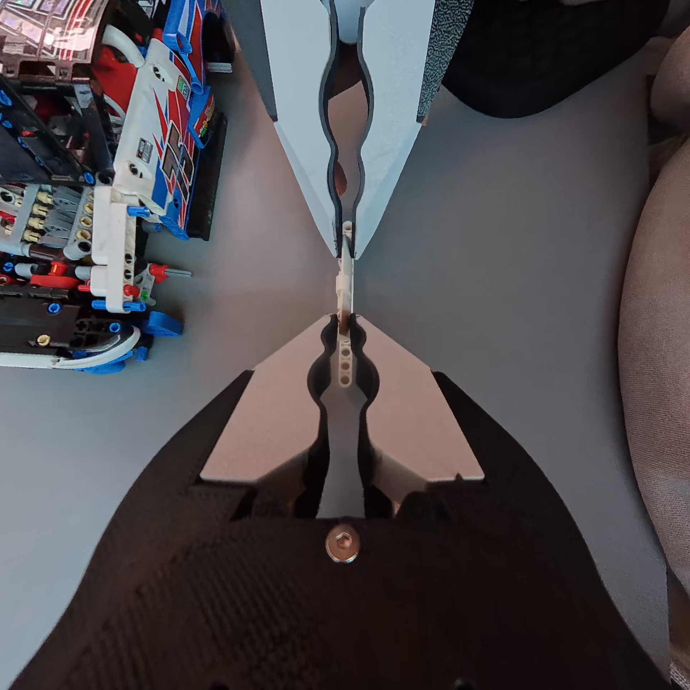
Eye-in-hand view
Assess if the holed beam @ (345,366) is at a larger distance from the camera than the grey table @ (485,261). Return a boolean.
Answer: false
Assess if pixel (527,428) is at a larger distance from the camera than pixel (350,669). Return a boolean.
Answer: true
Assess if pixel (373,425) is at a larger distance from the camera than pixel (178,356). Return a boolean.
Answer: false
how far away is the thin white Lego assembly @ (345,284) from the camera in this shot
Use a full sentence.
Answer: The thin white Lego assembly @ (345,284) sits 15.2 centimeters from the camera.
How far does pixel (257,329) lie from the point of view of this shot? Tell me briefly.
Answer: The camera's distance to pixel (257,329) comes out to 17.5 centimeters.
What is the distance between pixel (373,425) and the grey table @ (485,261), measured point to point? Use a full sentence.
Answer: The segment joining pixel (373,425) and the grey table @ (485,261) has a length of 15.4 centimeters.
